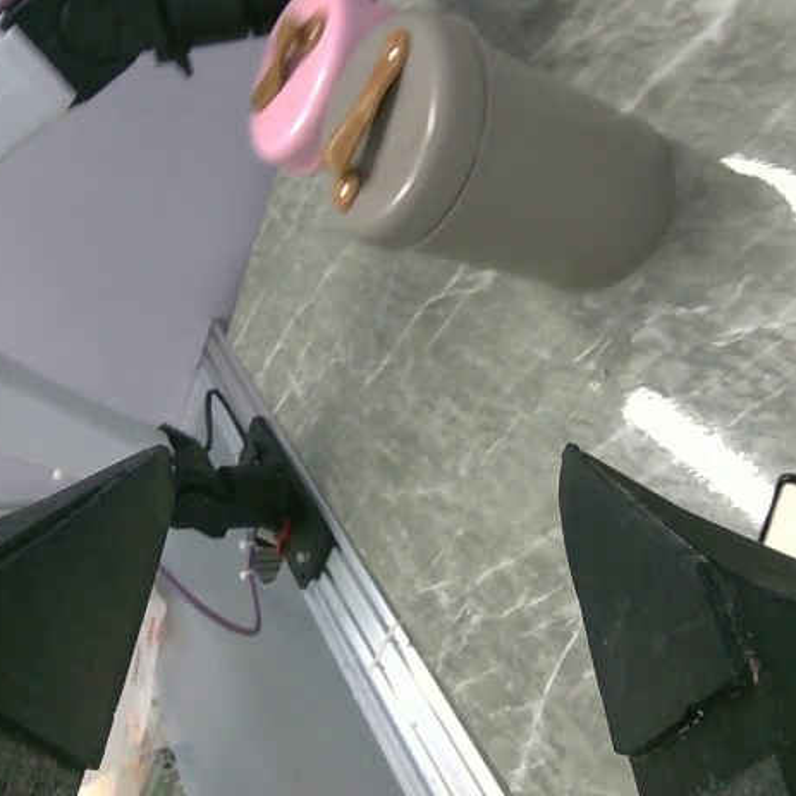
The true width of the grey cylinder is 3.6 inches.
The estimate for the length of the grey cylinder is 7.3 inches.
Out of the pink lid and the grey cylinder, the one further from the camera is the pink lid.
